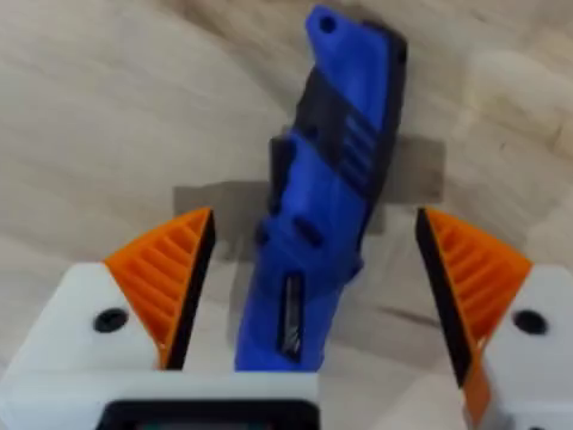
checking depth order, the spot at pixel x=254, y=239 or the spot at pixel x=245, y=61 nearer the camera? The spot at pixel x=245, y=61.
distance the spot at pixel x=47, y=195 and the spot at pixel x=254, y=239 About 10.6 centimetres.
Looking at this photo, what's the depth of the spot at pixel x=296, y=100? About 20.9 centimetres.
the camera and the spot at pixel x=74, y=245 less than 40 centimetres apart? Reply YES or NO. YES.
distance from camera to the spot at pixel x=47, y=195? About 22.7 centimetres.
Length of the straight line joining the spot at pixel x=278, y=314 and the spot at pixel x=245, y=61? About 12.3 centimetres.
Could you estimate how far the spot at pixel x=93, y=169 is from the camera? About 22.2 centimetres.
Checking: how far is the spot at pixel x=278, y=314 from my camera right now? About 22.0 centimetres.
